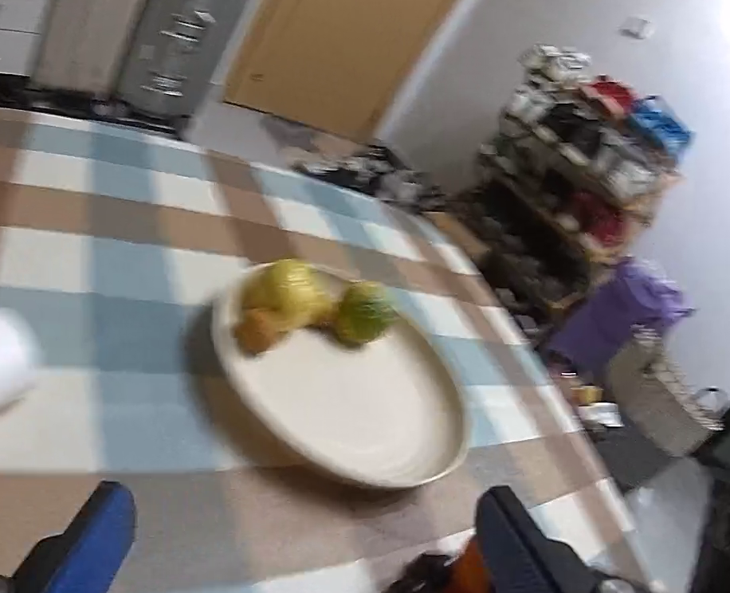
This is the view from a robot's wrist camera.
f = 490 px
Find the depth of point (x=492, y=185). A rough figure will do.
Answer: 198 centimetres
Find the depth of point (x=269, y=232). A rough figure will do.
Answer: 46 centimetres
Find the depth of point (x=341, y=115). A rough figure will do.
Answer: 256 centimetres
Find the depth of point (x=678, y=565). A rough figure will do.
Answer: 131 centimetres
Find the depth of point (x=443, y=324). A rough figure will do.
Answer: 50 centimetres
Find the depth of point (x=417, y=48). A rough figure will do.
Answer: 244 centimetres
